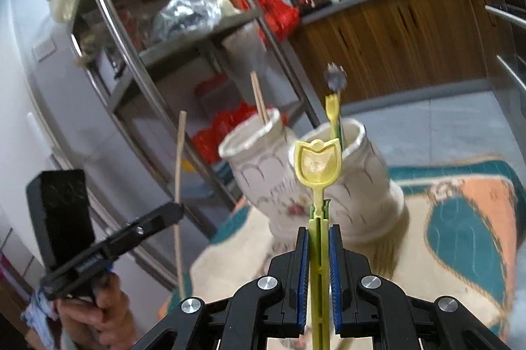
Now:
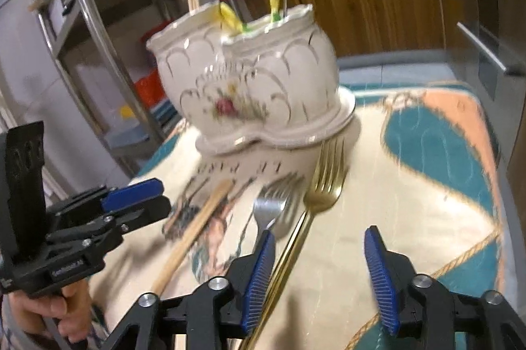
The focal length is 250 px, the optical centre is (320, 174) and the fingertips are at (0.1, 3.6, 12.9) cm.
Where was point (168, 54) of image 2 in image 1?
[243, 168]
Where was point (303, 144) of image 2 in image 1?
[362, 242]
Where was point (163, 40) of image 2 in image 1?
[238, 157]
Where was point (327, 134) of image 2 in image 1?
[381, 234]
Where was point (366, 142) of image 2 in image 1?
[412, 233]
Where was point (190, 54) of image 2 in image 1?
[263, 170]
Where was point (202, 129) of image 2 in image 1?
[276, 220]
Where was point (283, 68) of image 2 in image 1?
[345, 193]
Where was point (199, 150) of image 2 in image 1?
[273, 233]
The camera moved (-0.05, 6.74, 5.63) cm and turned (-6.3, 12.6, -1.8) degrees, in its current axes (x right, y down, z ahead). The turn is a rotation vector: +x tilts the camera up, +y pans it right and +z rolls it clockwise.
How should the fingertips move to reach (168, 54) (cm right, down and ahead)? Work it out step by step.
Match in image 1: (243, 168)
Lens distortion: too large to triangulate
Estimated depth ≈ 16.7 cm
Right of the camera ≈ -13.1 cm
Down from the camera ≈ -10.4 cm
From the fingertips = (right, down, depth) − fingertips = (-13.1, -10.4, 16.7) − (0.1, 3.6, 12.9) = (-13.2, -14.0, 3.8) cm
Between the fingers? no
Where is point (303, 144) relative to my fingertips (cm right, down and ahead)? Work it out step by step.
Match in image 1: (362, 242)
Lens distortion: small
Without the rotation = (362, 242) rotated by (6.3, -12.6, 1.8) degrees = (305, 213)
Parallax in y = 213 − 144 = 69 px
Pixels from centre = 213 − 174 = 39 px
Depth = (focal length × move down − pixels from centre × move ahead) ÷ parallax = (250 × 6.74 − 39 × 5.63) ÷ 69 = (1685 − 219.57) ÷ 69 = 1465.43 ÷ 69 = 21.2 cm
Right of the camera = (x − centre x) × depth ÷ focal length = (303 − 320) × 21.2 ÷ 250 = -1.4 cm
Down from the camera = (y − centre y) × depth ÷ focal length = (144 − 174) × 21.2 ÷ 250 = -2.5 cm
From the fingertips = (right, down, depth) − fingertips = (-1.4, -2.5, 21.2) − (0.1, 3.6, 12.9) = (-1.5, -6.1, 8.3) cm
Between the fingers? no
